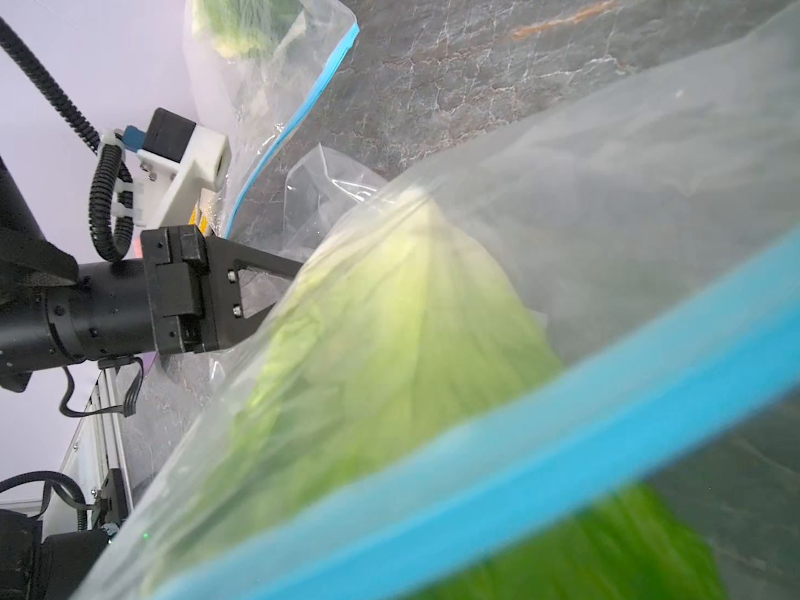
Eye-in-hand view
Measured in the wrist cam image, the blue strip at pixel (343, 46)'s vertical distance from the end effector's aim line is 13.0 cm up.
For alignment with the blue strip at pixel (343, 46), the direction of travel is left.
Counting only the direction the gripper points, the blue strip at pixel (343, 46) is ahead of the jaw tips by 23.0 cm.
